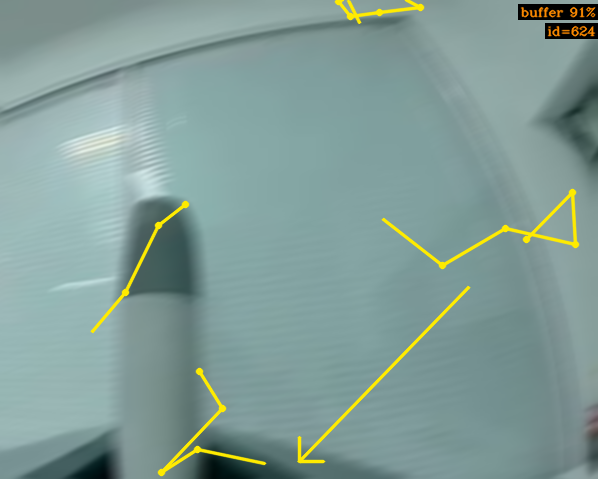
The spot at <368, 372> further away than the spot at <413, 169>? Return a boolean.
False
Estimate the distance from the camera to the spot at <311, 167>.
Approx. 38 inches.
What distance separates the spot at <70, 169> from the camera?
Approx. 36 inches.
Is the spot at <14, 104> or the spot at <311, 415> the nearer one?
The spot at <311, 415>.
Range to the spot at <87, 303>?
Approx. 29 inches.
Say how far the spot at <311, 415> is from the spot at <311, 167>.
Approx. 26 inches.
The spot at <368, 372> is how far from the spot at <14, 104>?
Approx. 65 inches.
